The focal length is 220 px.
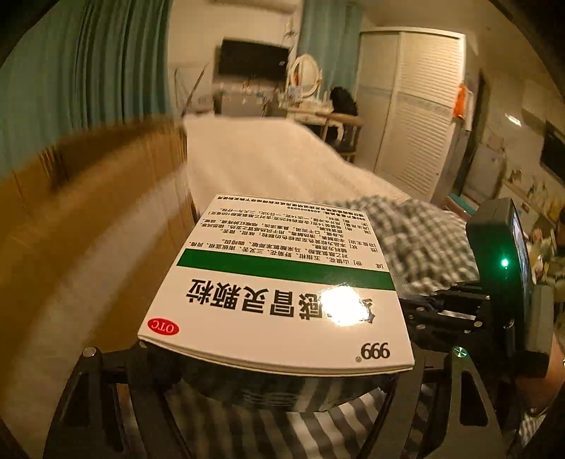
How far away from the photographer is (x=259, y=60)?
1.693m

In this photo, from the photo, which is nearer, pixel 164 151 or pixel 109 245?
pixel 109 245

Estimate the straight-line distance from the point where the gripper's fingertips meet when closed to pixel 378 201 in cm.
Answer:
26.7

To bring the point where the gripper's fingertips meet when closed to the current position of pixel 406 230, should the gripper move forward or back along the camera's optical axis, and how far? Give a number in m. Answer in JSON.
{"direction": "forward", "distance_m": 0.143}

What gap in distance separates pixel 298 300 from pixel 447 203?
1.652 meters

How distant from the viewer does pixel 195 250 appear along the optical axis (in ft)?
0.251

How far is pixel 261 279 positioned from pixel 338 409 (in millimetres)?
141

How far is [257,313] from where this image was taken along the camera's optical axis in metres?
0.060

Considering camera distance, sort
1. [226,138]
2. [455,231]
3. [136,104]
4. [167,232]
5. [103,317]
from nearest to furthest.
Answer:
[103,317]
[167,232]
[455,231]
[226,138]
[136,104]

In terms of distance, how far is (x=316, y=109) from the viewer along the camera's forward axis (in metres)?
2.008

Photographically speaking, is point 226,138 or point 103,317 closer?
point 103,317

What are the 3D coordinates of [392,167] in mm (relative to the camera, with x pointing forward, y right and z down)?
(2079, 1336, -823)

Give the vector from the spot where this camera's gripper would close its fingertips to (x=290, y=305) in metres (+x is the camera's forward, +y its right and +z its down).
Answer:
(-0.069, 0.005, -0.016)

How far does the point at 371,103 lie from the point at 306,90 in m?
0.825

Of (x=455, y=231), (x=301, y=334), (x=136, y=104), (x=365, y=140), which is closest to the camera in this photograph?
(x=301, y=334)

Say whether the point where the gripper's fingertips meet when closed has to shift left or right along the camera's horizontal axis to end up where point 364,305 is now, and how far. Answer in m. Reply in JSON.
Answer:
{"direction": "right", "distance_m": 0.029}

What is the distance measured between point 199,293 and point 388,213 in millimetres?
306

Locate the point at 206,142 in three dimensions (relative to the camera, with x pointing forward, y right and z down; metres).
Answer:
(0.410, -0.143, -0.209)

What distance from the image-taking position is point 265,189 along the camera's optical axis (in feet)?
1.140

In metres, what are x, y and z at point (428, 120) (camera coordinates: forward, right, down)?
(1.479, 1.520, -1.189)

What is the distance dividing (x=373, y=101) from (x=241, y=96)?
1.604 metres

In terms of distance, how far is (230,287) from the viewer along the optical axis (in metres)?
0.066

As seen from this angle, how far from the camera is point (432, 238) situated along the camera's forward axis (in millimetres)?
282

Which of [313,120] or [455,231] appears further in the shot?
[313,120]

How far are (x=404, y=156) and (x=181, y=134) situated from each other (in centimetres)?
243.0

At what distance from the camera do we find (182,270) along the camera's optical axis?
0.228ft

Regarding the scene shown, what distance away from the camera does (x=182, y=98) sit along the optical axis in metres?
1.700
